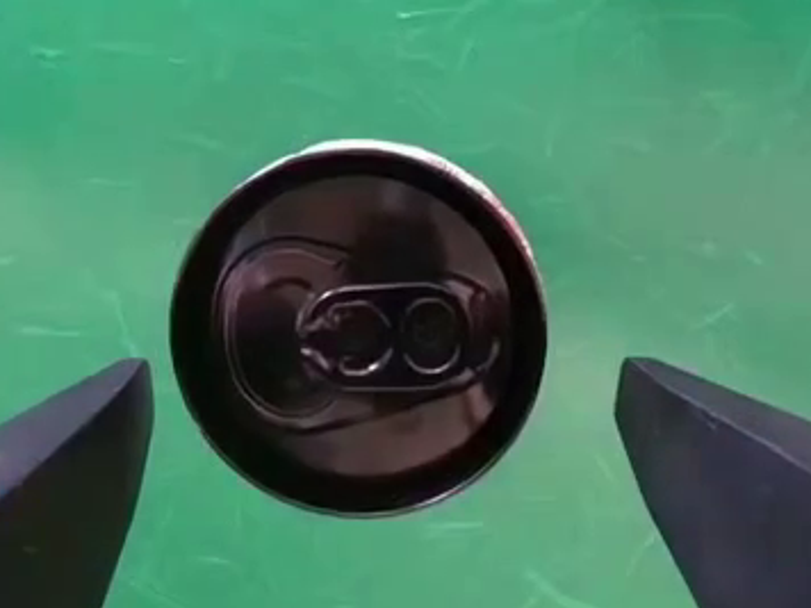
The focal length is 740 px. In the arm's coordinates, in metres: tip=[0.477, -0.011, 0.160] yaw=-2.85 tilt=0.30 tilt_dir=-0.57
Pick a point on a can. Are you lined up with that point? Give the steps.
Can: pixel (361, 299)
Where the gripper would land: (405, 402)
Offset right in the image ≈ -0.007 m
Offset up in the image ≈ 0.016 m
Image right, in the arm's axes = (cos(yaw), sin(yaw)) = (cos(-2.85), sin(-2.85)) = (-0.958, -0.287)
Image up, in the arm's axes = (-sin(yaw), cos(yaw)) = (0.287, -0.958)
Move = offset right × image right + offset up × image up = -0.007 × (-0.958, -0.287) + 0.016 × (0.287, -0.958) = (0.011, -0.013) m
New position = tip + move = (0.477, -0.011) + (0.011, -0.013) = (0.488, -0.024) m
Length of the move = √(0.011² + (-0.013)²) = 0.017 m
Lined up (within 0.02 m)? 0.017 < 0.02, so yes
